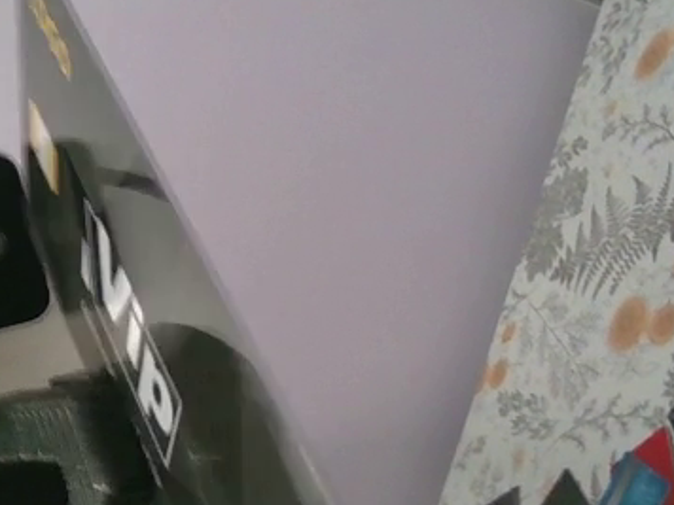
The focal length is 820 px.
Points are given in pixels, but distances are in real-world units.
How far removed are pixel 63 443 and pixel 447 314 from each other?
0.712 m

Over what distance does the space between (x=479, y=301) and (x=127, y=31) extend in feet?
1.383

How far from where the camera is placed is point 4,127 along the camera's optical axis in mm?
716

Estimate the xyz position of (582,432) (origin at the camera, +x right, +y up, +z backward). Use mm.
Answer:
(169, -127, -584)

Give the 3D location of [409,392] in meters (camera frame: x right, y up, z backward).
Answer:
(0.068, -0.136, -0.792)

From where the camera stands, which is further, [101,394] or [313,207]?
[313,207]

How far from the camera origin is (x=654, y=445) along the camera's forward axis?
0.507 meters

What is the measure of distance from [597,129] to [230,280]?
34.6 centimetres

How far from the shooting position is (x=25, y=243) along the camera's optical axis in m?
0.184

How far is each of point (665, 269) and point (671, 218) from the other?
0.039m

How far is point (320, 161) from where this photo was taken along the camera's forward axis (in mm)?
791

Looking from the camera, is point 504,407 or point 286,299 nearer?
point 504,407

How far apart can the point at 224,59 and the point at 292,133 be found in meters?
0.094

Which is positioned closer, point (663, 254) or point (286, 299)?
point (663, 254)

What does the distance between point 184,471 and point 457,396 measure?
2.408 feet

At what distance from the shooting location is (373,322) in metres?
0.790

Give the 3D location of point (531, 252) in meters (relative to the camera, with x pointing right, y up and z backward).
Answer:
(0.173, -0.002, -0.773)

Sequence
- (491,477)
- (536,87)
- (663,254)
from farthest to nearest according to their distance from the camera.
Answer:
(536,87) > (491,477) > (663,254)

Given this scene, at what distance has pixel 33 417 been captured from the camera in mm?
118

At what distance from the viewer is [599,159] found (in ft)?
2.350

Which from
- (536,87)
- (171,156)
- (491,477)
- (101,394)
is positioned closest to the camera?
(101,394)

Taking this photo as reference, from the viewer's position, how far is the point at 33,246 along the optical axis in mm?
185

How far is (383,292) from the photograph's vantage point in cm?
79.5
